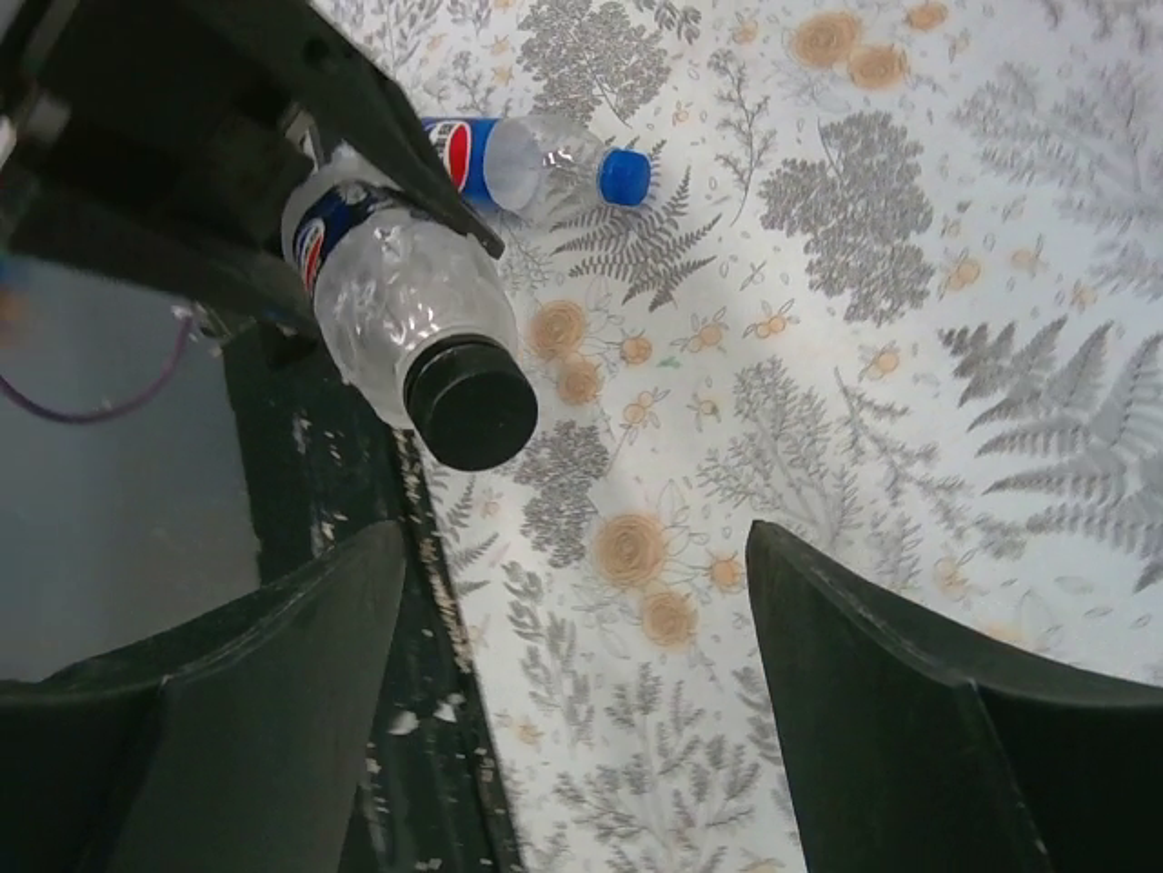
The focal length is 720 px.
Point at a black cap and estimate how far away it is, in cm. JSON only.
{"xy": [469, 401], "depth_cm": 16.8}
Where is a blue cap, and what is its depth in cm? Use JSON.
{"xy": [624, 177], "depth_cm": 40.3}
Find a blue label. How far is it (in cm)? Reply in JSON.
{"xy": [349, 204], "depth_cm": 22.0}
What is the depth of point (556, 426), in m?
0.42
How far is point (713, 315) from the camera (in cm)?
40.3
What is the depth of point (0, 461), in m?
0.66
